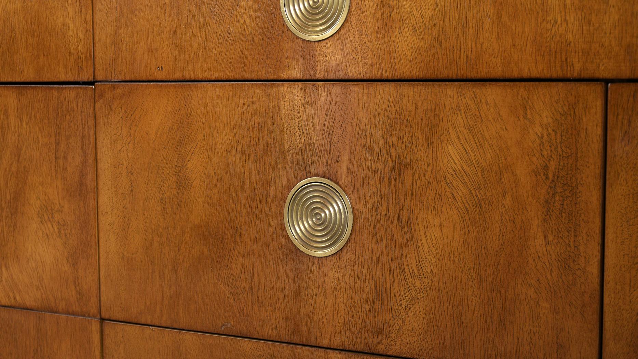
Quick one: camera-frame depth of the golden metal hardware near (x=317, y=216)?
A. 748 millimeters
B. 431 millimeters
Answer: B
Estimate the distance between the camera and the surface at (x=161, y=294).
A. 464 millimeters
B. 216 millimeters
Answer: A
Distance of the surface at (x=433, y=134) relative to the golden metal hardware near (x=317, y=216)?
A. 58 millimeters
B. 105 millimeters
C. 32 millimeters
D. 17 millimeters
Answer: B
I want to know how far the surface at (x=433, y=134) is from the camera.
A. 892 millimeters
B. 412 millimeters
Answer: B
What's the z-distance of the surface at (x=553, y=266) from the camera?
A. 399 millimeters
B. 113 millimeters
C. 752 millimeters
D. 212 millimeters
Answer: A
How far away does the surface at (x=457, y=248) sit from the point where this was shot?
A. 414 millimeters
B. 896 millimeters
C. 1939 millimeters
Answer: A
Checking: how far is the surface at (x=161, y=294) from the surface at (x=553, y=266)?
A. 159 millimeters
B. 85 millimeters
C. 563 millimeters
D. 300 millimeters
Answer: D
